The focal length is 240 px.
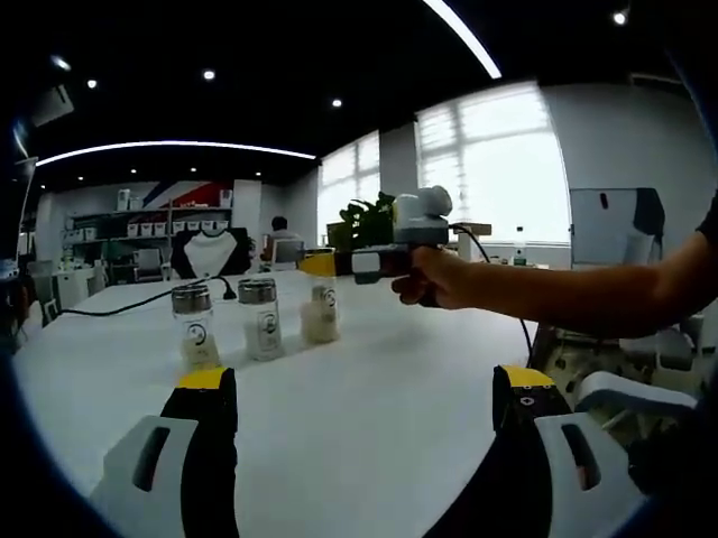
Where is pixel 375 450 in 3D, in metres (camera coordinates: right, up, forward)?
(0.005, -0.112, 0.114)

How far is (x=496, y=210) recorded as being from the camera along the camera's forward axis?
2.061 meters

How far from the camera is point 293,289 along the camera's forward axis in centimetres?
67.6

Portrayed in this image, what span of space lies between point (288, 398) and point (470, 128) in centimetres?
283.8

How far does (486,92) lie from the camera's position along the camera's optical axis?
184.7 centimetres

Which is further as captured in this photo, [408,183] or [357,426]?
[408,183]

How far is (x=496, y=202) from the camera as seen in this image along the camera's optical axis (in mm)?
2051

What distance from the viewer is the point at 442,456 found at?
4.03 inches

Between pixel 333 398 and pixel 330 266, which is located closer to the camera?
pixel 333 398

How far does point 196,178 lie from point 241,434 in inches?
220.27

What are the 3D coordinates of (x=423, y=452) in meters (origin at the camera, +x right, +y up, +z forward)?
(0.035, -0.113, 0.109)

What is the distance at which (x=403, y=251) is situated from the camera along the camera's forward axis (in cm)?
25.5

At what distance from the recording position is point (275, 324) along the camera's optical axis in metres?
0.241

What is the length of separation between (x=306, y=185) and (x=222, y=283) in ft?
14.114

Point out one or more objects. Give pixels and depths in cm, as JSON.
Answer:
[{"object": "white table", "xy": [370, 370], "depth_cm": 22.3}]

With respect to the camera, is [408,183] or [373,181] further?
[373,181]

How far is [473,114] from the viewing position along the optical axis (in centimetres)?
204.0

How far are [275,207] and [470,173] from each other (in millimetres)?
4444
